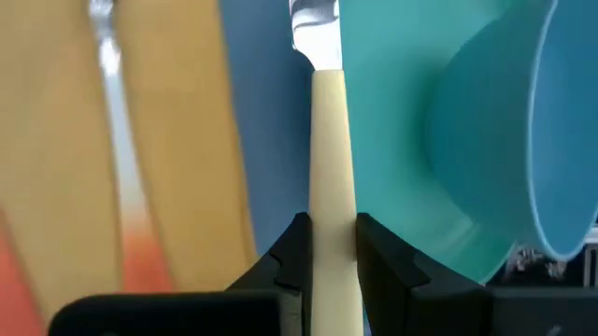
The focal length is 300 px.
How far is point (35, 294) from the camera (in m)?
0.11
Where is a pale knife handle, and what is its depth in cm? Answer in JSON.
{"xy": [337, 314], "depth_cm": 9.9}
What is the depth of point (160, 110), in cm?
13.0
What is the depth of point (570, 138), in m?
0.20
